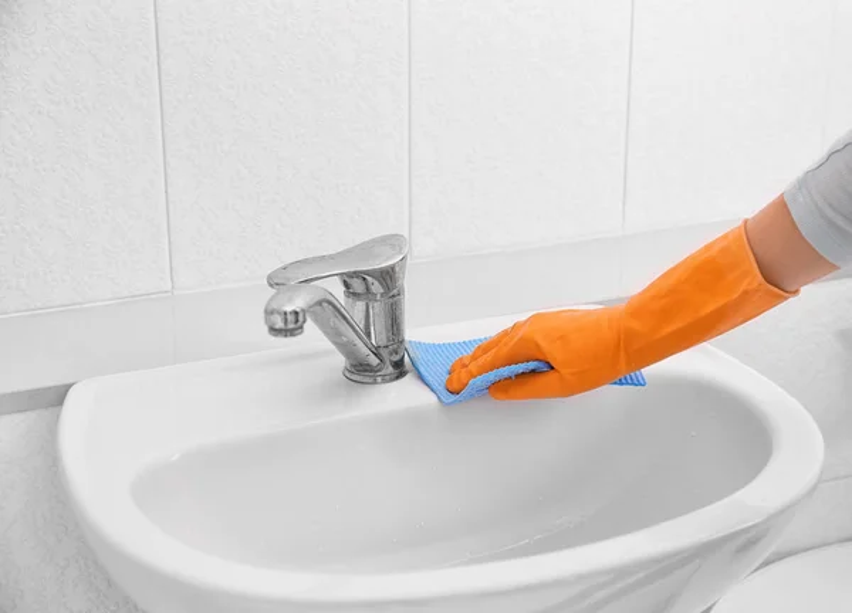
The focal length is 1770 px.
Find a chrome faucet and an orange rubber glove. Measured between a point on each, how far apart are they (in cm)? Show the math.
Chrome faucet: at (361, 311), depth ≈ 140.6 cm
Orange rubber glove: at (626, 325), depth ≈ 135.8 cm
Offset in the image plane ≈ 20.5 cm
Depth offset = 140.6 - 135.8 = 4.8 cm
Distance = √(offset in the image plane² + depth offset²) = √(20.5² + 4.8²) = 21.1 cm
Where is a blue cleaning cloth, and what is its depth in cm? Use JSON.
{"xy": [480, 385], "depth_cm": 139.7}
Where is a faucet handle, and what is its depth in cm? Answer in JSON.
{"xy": [352, 267], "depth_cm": 136.2}
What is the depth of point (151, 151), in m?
1.520
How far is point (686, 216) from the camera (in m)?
1.776
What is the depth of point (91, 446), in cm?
132.5
